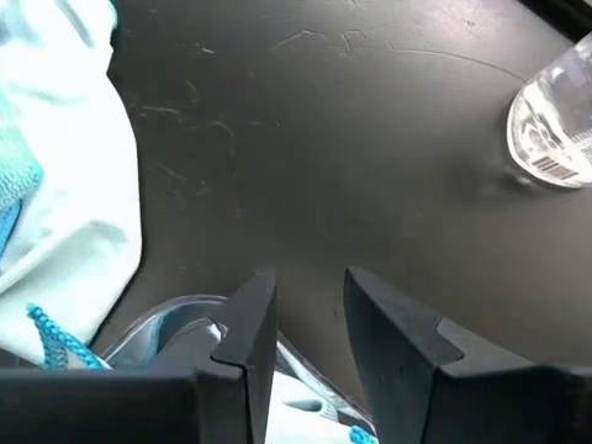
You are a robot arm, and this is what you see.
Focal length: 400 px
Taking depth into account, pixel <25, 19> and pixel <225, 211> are 157 mm apart.
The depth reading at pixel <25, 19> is 220 mm.
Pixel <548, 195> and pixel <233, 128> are 223 mm apart.
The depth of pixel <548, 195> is 286 mm.
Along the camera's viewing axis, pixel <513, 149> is 284 mm out.
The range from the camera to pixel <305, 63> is 278 mm.
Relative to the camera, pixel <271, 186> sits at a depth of 254 mm.
